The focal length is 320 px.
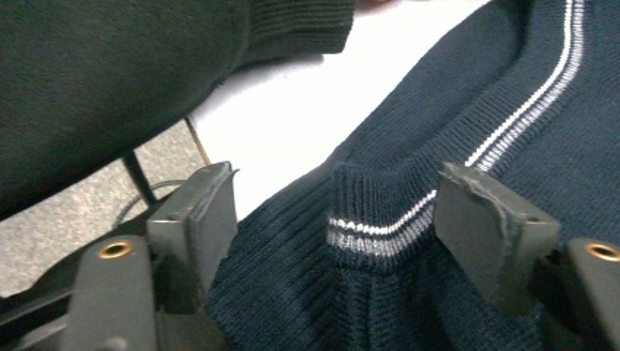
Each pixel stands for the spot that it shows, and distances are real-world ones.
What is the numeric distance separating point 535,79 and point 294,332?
0.139m

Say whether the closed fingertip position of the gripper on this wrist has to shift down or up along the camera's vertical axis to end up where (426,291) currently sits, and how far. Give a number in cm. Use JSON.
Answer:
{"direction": "down", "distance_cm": 2.5}

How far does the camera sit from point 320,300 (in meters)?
0.096

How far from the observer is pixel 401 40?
16.0cm

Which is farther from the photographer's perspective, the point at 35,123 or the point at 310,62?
the point at 310,62

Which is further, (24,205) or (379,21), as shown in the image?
(379,21)

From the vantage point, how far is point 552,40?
0.146 meters

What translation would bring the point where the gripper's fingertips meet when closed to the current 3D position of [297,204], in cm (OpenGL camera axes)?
(-1.3, -0.3, 0.3)

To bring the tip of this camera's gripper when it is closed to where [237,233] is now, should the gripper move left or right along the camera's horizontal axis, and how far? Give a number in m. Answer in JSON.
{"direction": "left", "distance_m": 0.030}

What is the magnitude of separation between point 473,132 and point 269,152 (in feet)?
0.260

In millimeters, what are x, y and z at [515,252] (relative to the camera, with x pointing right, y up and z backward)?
(41, -15, -63)

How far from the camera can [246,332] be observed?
0.302 ft

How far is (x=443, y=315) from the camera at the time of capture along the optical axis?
0.081 meters

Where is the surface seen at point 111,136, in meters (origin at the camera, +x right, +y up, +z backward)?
(-0.062, 0.012, -0.099)

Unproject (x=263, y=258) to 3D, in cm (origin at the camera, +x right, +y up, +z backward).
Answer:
(-1.4, -2.5, -9.6)

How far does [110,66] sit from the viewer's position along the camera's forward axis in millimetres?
85

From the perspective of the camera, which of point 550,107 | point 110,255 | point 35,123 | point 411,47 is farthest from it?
point 411,47

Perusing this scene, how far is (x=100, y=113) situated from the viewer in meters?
0.091

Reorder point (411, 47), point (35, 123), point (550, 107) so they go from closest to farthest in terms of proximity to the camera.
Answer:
point (35, 123)
point (550, 107)
point (411, 47)

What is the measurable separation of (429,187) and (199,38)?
86 millimetres

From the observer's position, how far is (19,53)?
76 millimetres

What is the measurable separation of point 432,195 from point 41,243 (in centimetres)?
103.3

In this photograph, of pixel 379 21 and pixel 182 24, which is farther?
pixel 379 21

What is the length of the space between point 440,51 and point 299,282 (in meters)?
0.125

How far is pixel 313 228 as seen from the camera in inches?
4.14

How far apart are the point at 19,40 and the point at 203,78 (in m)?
0.046

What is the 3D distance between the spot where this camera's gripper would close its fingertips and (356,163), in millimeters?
16
